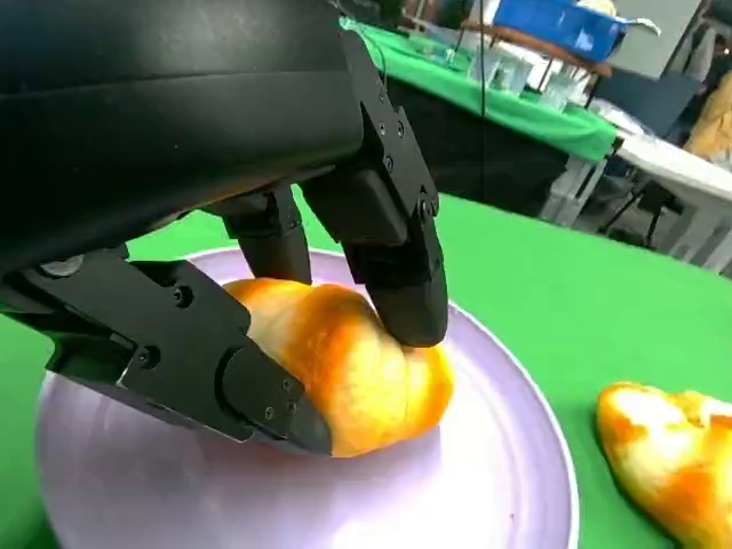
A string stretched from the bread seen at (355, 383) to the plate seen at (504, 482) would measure 0.094 metres.
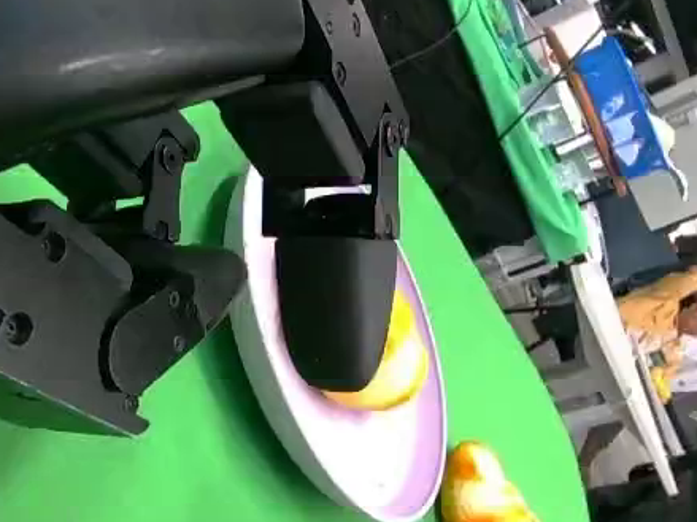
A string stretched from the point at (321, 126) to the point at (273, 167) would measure 0.020 metres.
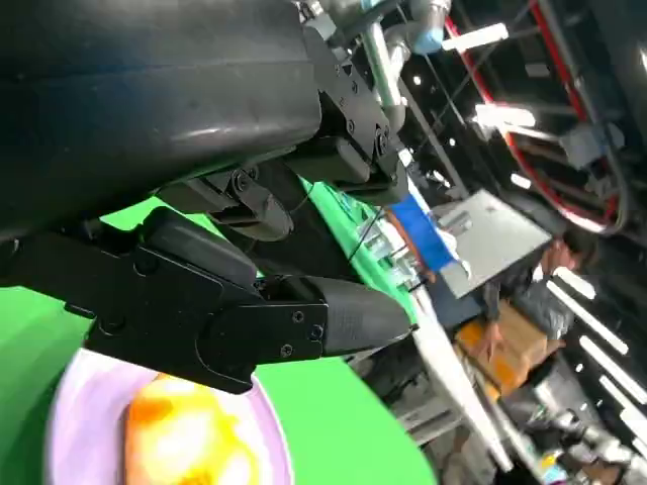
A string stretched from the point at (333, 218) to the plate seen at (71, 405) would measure 0.744 metres.
